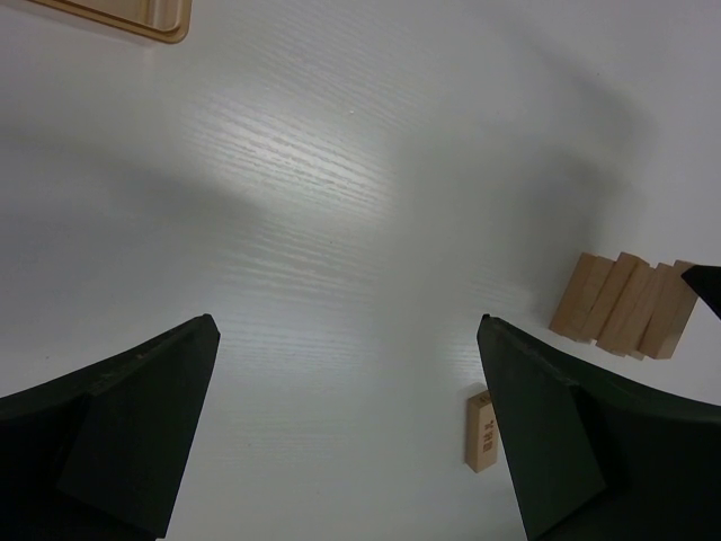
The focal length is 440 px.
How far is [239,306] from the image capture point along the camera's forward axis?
0.796 ft

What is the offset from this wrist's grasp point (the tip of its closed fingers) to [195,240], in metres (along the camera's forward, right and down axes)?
(0.070, -0.078, -0.034)

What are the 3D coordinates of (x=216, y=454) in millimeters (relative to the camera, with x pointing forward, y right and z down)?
(267, -90, 111)

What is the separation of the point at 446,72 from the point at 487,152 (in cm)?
6.1

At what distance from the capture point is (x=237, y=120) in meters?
0.211

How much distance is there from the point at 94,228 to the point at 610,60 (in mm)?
352

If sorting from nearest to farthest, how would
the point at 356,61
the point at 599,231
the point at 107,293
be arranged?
1. the point at 107,293
2. the point at 356,61
3. the point at 599,231

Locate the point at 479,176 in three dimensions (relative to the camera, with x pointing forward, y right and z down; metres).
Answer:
(0.295, 0.077, -0.064)

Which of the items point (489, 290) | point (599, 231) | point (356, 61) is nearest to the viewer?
point (356, 61)

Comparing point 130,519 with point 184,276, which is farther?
point 184,276

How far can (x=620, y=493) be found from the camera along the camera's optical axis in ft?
0.221

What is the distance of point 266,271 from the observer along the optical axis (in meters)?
0.243

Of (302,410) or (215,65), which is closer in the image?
(215,65)

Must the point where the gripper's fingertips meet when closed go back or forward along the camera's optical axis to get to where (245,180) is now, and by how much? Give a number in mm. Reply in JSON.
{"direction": "forward", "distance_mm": 73}

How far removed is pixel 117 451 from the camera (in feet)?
0.294

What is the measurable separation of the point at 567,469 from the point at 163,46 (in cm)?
21.0

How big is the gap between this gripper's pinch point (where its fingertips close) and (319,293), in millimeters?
117

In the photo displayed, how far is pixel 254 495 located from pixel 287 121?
23.7 cm

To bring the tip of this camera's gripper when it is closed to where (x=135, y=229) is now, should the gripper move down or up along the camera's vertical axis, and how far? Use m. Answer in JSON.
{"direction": "up", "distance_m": 0.038}

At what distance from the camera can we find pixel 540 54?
11.27 inches

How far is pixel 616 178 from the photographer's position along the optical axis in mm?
369

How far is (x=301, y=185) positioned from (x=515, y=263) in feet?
0.614

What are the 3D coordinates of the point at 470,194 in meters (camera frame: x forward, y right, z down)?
(0.297, 0.071, -0.052)

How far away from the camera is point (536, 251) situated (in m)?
0.350

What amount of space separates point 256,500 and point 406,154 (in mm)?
245

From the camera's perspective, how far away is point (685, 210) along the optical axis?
1.446 ft

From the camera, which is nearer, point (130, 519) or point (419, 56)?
point (130, 519)
